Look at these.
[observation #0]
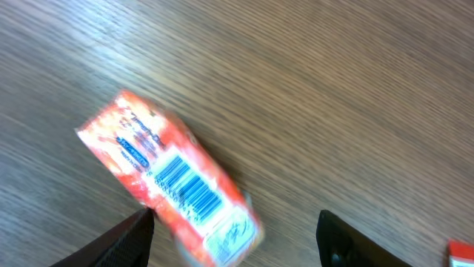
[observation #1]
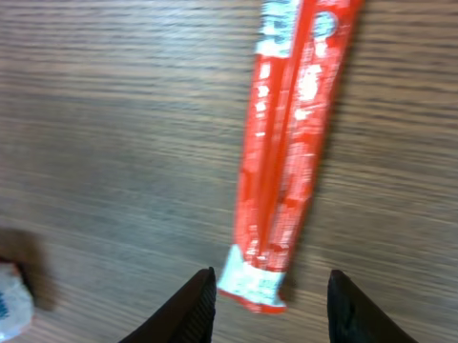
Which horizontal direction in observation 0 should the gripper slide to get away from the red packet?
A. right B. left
A. right

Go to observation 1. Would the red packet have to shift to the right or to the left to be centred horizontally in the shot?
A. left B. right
A. left

